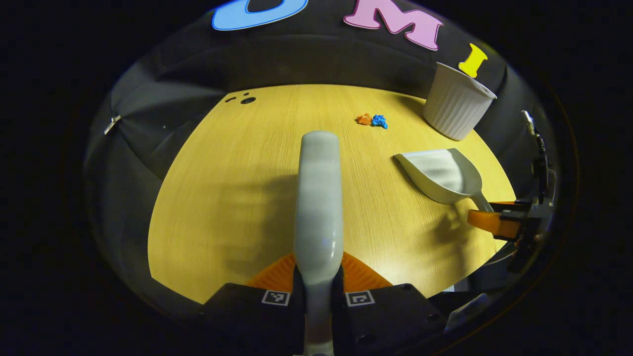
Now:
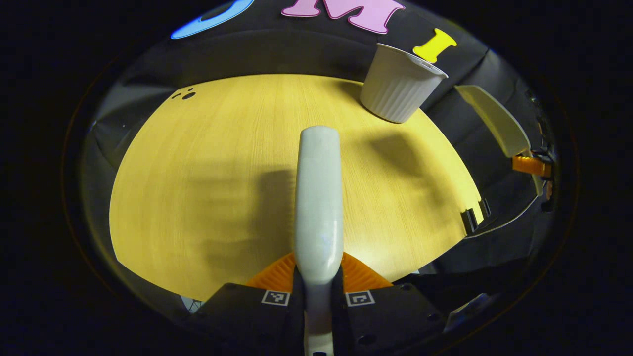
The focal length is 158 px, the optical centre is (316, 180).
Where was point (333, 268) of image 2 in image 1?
on the gripper
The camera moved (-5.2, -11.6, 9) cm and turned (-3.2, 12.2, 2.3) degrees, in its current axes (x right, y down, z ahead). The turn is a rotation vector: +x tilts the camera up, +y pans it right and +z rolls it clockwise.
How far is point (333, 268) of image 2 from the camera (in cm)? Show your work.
Match in image 1: it moves with the camera, so can't triangulate
Depth by eye ≈ 9.5 cm
